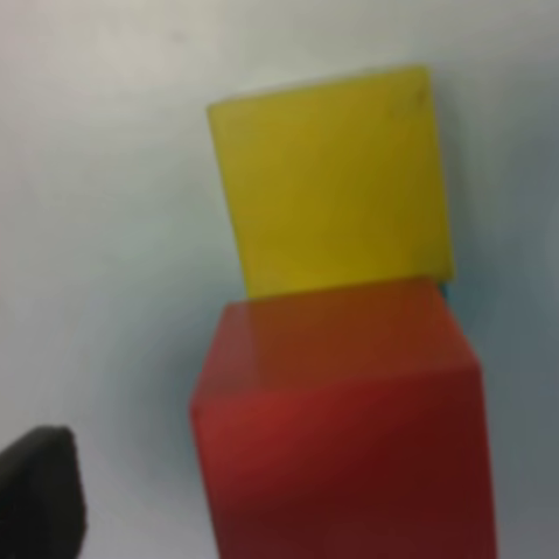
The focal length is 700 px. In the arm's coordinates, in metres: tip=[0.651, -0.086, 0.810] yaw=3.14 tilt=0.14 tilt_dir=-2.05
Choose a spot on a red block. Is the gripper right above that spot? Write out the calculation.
Red block: pixel (343, 419)
Spot straight below the gripper: (339, 463)
Error right in the picture ~ -0.001 m
Error up in the picture ~ 0.016 m
Picture right, in the arm's axes = (cos(yaw), sin(yaw)) = (cos(3.14), sin(3.14)) = (-1.000, 0.002)
Picture up, in the arm's axes = (-sin(yaw), cos(yaw)) = (-0.002, -1.000)
Move = error right * picture right + error up * picture up = -0.001 * (-1.000, 0.002) + 0.016 * (-0.002, -1.000) = (0.001, -0.016) m
Target = tip + move = (0.651, -0.086) + (0.001, -0.016) = (0.652, -0.102) m
Length of the move = sqrt(0.001**2 + (-0.016)**2) = 0.016 m
Lined up (within 0.02 m)? 0.016 < 0.02, so yes
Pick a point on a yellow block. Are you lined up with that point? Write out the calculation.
Yellow block: pixel (332, 180)
Spot straight below the gripper: (339, 463)
Error right in the picture ~ 0.001 m
Error up in the picture ~ 0.045 m
Picture right, in the arm's axes = (cos(yaw), sin(yaw)) = (cos(3.14), sin(3.14)) = (-1.000, 0.002)
Picture up, in the arm's axes = (-sin(yaw), cos(yaw)) = (-0.002, -1.000)
Move = error right * picture right + error up * picture up = 0.001 * (-1.000, 0.002) + 0.045 * (-0.002, -1.000) = (-0.001, -0.045) m
Target = tip + move = (0.651, -0.086) + (-0.001, -0.045) = (0.650, -0.131) m
Length of the move = sqrt((-0.001)**2 + (-0.045)**2) = 0.045 m
Lined up (within 0.02 m)? 0.045 >= 0.02, so no
